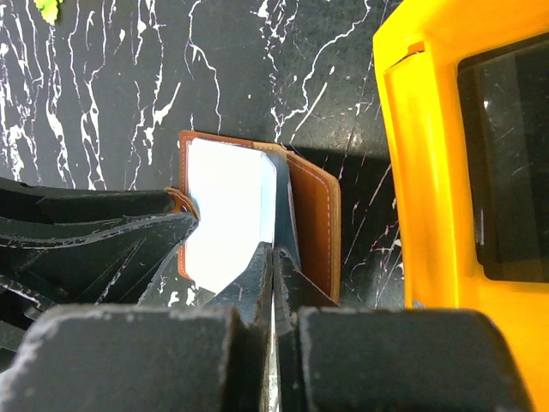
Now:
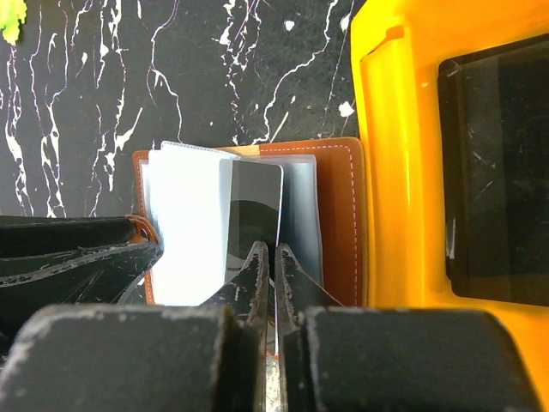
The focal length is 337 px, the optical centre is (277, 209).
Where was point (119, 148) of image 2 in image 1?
[158, 122]
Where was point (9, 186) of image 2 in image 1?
[51, 162]
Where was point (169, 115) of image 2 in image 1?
[207, 89]
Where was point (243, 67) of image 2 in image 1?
[281, 39]
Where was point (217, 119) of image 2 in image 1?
[255, 92]
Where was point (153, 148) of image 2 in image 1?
[192, 122]
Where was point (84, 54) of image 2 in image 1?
[122, 31]
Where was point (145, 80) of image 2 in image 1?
[183, 55]
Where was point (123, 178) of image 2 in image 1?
[161, 151]
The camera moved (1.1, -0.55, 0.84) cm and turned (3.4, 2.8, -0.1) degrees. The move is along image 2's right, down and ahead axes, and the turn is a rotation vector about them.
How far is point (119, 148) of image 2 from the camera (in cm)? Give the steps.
Same point in image 1: (158, 122)
Lens distortion: small
Corrected for the turn = (158, 122) rotated by (-3.4, -2.8, 0.1) degrees = (141, 141)
Shift in x = 141 − 119 = 22 px
Pixels from centre = 141 − 277 = -136 px
Depth = (focal length × move right − pixels from centre × move ahead) / shift = (337 × 1.1 − (-136) × 0.84) / 22 = (370.7 − (-114.24)) / 22 = 484.94 / 22 = 22.0 cm
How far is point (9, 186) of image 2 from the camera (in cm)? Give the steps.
Same point in image 1: (51, 162)
Lens distortion: small
Corrected for the turn = (51, 162) rotated by (-3.4, -2.8, 0.1) degrees = (28, 181)
Shift in x = 28 − 9 = 19 px
Pixels from centre = 28 − 277 = -249 px
Depth = (focal length × move right − pixels from centre × move ahead) / shift = (337 × 1.1 − (-249) × 0.84) / 19 = (370.7 − (-209.16)) / 19 = 579.86 / 19 = 30.5 cm
